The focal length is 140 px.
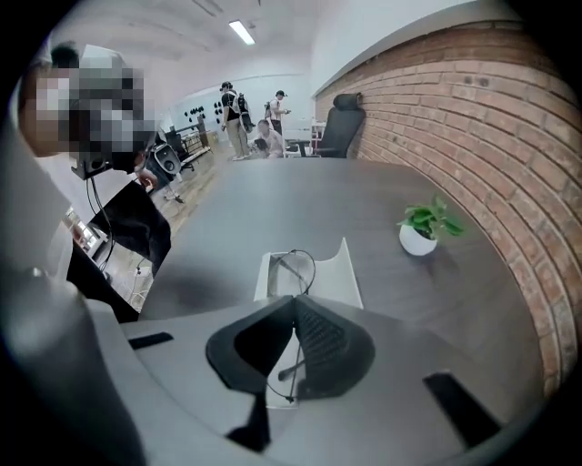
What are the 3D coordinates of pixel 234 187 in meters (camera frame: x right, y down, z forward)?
(-0.163, -0.110, 0.343)

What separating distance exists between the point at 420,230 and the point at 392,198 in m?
0.176

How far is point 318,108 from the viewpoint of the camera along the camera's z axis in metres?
2.815

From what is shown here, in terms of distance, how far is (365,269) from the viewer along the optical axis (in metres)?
0.173

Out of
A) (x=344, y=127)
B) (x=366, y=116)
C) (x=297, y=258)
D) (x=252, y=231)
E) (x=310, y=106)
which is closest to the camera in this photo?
(x=297, y=258)

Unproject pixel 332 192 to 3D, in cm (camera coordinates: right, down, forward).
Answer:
(9.0, -8.4, 31.4)

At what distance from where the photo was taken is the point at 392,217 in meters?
0.251

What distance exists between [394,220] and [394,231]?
1.37 inches

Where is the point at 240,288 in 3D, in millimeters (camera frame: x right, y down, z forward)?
(-68, 76, 157)

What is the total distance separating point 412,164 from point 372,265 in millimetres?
715

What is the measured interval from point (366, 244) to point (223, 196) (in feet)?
1.068

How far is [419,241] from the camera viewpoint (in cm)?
16.2

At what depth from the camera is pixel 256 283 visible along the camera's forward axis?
0.163 metres

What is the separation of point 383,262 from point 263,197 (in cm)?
26.3

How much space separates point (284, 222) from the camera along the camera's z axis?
241 mm

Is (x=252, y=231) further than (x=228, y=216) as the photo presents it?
No

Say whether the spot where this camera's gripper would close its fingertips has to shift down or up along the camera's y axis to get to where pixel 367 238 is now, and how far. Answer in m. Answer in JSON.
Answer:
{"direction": "up", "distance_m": 0.036}

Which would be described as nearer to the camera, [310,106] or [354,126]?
[354,126]

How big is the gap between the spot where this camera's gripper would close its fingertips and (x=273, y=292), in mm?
62

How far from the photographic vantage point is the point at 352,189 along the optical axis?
0.327 m

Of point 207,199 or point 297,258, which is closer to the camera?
point 297,258

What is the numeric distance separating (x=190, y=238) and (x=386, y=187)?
492 mm

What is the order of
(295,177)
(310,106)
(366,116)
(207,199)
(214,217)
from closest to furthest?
(214,217) → (207,199) → (295,177) → (366,116) → (310,106)

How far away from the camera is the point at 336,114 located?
1.125 metres

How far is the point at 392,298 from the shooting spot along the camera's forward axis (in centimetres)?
14.1

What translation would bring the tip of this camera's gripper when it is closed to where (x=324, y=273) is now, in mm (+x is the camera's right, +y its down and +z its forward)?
(46, 7, 66)

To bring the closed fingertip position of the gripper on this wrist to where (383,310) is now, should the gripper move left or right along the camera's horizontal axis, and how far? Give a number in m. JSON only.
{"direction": "right", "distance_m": 0.113}
